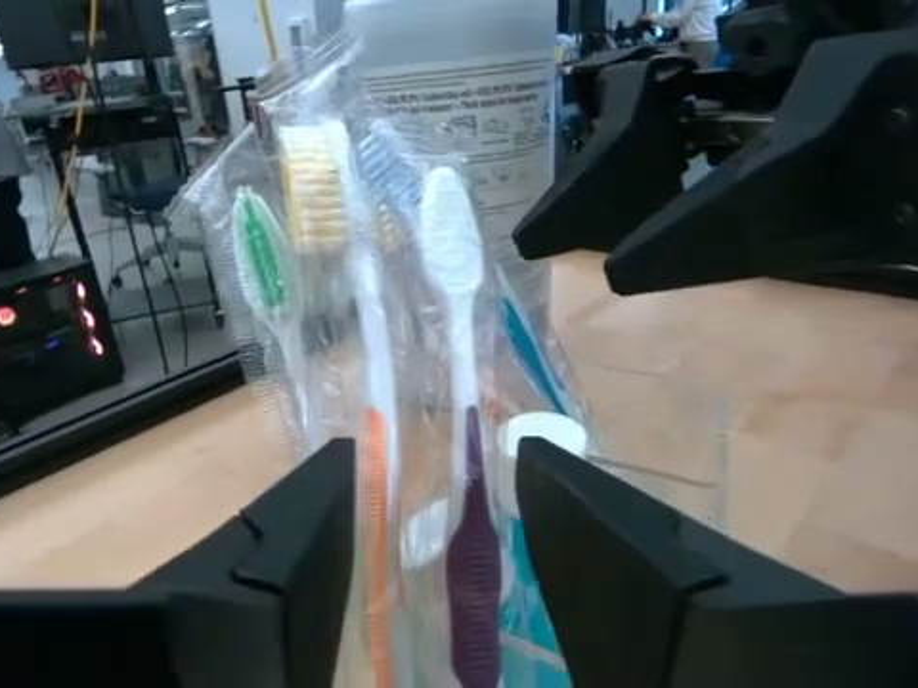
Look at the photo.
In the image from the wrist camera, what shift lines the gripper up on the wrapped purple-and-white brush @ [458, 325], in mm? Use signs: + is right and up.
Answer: +6, +18
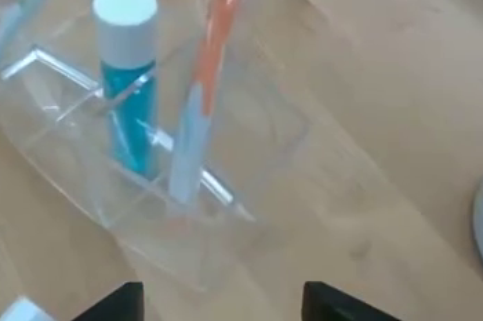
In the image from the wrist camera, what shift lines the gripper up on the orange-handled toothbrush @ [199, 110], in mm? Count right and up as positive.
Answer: -3, +35
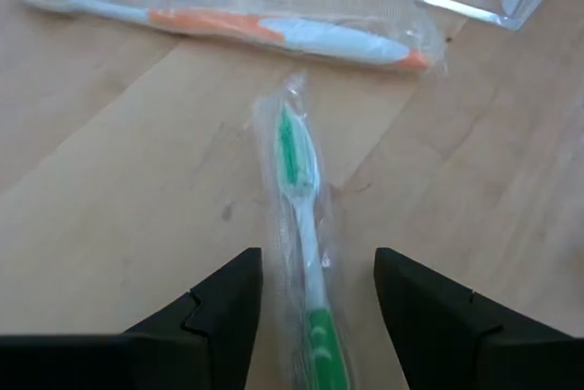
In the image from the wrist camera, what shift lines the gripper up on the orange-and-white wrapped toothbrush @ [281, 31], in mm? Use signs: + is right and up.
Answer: -11, +69
